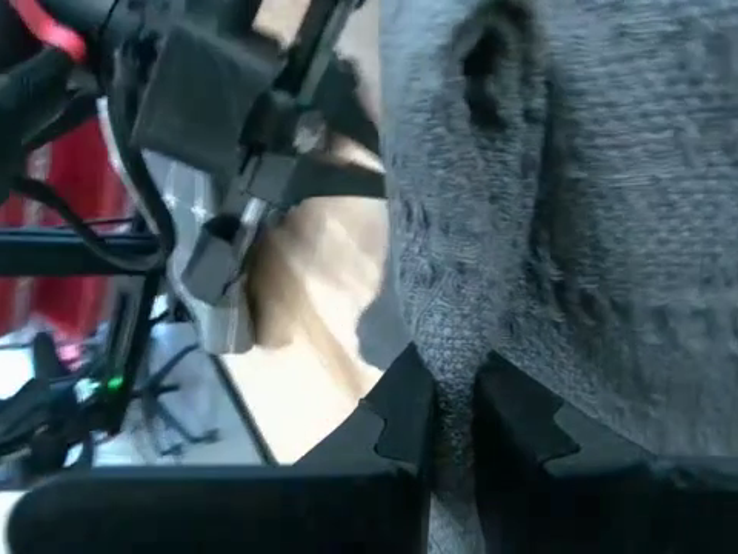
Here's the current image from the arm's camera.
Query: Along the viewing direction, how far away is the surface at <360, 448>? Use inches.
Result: 2.4 in
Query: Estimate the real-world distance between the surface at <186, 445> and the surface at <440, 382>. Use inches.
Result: 98.2 in
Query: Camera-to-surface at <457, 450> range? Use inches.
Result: 3.4 in
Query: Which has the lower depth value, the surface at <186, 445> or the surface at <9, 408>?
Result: The surface at <9, 408>
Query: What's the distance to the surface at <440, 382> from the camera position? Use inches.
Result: 3.3 in
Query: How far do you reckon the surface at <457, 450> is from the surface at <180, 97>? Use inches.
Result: 5.2 in
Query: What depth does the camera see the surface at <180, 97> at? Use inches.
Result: 6.1 in
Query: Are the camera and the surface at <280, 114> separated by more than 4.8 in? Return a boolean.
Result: True
